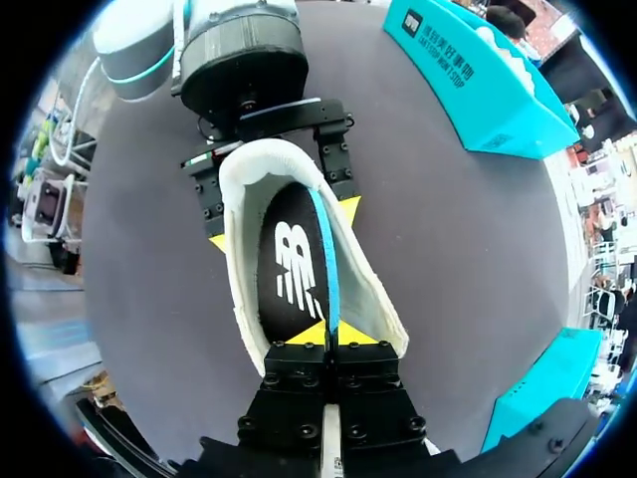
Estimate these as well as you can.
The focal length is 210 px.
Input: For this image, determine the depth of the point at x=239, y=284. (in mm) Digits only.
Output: 107
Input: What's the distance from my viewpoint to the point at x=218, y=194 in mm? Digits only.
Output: 134
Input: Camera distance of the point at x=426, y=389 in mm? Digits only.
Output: 191
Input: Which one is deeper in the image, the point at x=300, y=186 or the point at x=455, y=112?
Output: point at x=455, y=112
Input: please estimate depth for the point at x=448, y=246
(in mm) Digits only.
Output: 212
